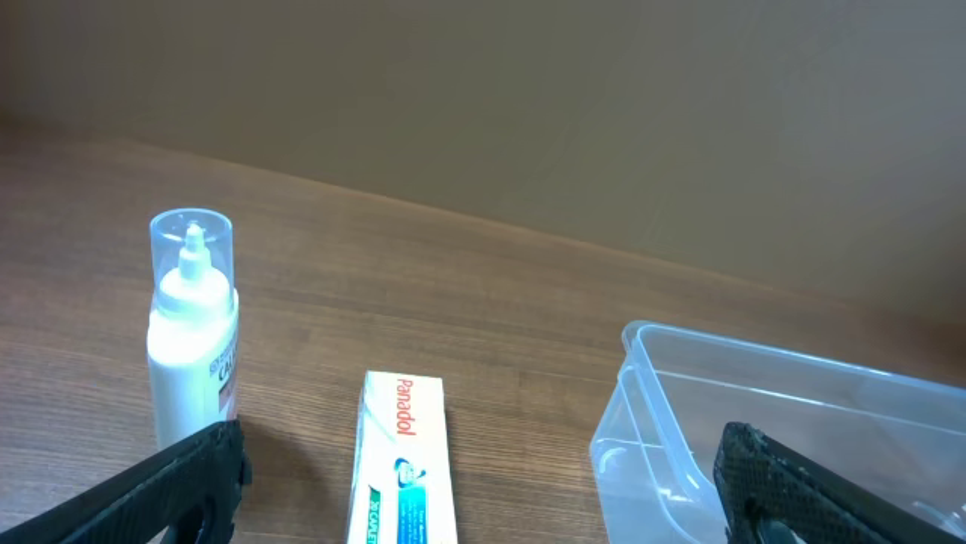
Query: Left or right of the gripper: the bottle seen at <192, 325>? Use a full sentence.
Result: To line up with the bottle seen at <192, 325>, the gripper must shift left.
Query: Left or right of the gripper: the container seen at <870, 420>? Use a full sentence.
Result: To line up with the container seen at <870, 420>, the gripper must shift right.
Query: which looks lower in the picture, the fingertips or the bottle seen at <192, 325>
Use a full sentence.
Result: The fingertips are lower in the picture.
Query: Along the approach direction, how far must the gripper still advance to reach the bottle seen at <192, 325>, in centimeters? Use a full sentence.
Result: The approach-axis offset between the TCP and the bottle seen at <192, 325> is 9.8 centimeters.
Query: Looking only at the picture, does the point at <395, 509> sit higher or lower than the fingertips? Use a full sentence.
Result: The point at <395, 509> is lower in the picture.
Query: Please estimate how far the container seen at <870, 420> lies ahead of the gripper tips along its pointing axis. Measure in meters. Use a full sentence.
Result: In the pointing direction, the distance still to close between the jaws and the container seen at <870, 420> is 0.186 meters.
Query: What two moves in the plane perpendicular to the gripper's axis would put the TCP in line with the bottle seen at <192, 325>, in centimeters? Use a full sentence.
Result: In the gripper frame, pointing the fingers straight at the bottle seen at <192, 325> calls for a shift of 11.8 centimeters left and 3.4 centimeters down.
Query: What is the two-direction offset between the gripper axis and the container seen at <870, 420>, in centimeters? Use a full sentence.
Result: To center the container seen at <870, 420> on the tool axis, the gripper moves 26.6 centimeters right and 16.6 centimeters down.
